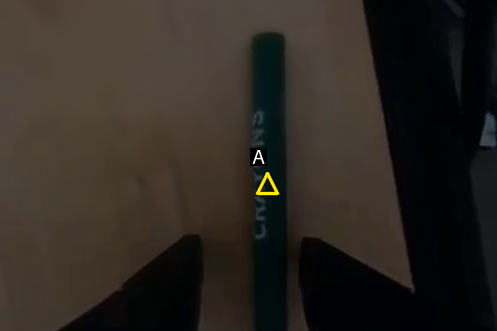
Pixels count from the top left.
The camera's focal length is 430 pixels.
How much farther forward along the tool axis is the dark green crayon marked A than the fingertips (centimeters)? 0.6 cm
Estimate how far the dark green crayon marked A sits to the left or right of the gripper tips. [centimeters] 0.3 cm right
